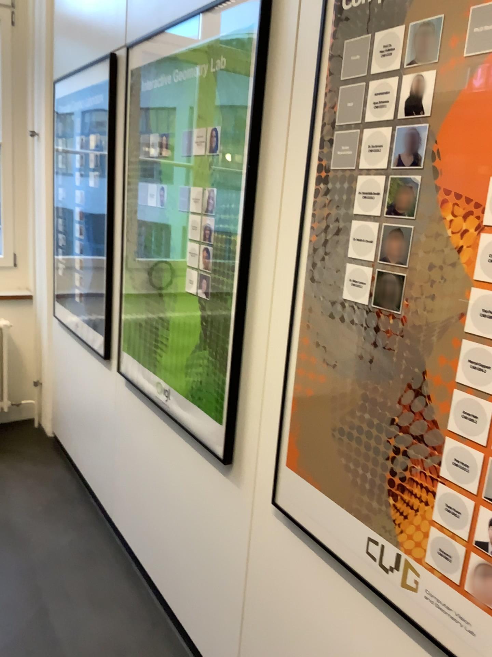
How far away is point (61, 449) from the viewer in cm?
343

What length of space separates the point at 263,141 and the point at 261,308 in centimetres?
43

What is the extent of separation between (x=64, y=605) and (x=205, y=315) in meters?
1.36

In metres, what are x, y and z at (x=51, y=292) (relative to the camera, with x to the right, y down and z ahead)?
(-1.21, -0.18, 3.42)

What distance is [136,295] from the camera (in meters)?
2.20

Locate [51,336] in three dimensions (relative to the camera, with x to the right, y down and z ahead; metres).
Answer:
(-1.24, 0.10, 3.52)

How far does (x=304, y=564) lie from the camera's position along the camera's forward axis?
4.47ft

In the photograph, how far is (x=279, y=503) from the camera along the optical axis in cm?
142

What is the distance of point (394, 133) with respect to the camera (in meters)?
1.03

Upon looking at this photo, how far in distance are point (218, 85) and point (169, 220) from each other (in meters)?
0.48

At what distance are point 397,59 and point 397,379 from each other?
0.59 meters

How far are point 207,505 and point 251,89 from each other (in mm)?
1274

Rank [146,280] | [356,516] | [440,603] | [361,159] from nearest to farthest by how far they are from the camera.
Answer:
[440,603] < [361,159] < [356,516] < [146,280]

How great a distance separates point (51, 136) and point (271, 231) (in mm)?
2301

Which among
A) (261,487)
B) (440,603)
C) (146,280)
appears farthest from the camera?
(146,280)

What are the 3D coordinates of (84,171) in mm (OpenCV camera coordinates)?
(-779, -724, 2668)

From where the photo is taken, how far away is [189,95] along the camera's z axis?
1.72m

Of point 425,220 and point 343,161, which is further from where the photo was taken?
point 343,161

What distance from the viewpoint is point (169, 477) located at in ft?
6.77

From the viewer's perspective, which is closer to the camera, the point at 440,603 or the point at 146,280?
the point at 440,603

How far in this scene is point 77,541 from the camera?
8.33 feet

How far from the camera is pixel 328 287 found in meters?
1.21

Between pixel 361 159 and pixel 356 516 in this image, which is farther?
pixel 356 516
